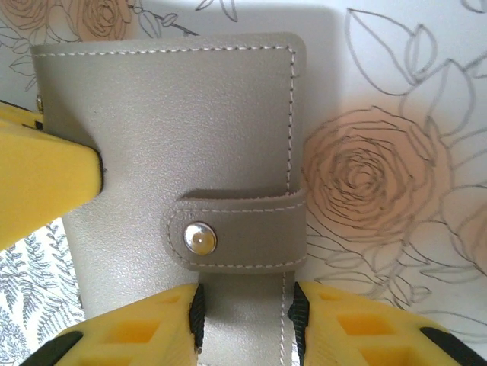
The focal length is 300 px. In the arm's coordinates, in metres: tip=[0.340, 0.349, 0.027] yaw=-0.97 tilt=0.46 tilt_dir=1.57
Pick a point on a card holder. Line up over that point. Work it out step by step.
Card holder: at (175, 130)
Going straight down, the gripper lands at: (249, 296)
Offset right in the picture: about -0.017 m
Offset up in the picture: about 0.052 m
Picture right, in the arm's axes = (cos(yaw), sin(yaw)) = (cos(-0.97), sin(-0.97)) = (0.565, -0.825)
Picture up, in the arm's axes = (-sin(yaw), cos(yaw)) = (0.825, 0.565)
Move = offset right * picture right + offset up * picture up = -0.017 * (0.565, -0.825) + 0.052 * (0.825, 0.565) = (0.033, 0.043) m
Target = tip + move = (0.340, 0.349) + (0.033, 0.043) = (0.373, 0.392) m
Distance to move = sqrt(0.033^2 + 0.043^2) = 0.054 m
Lined up before moving (within 0.02 m)? 0.054 >= 0.02, so no
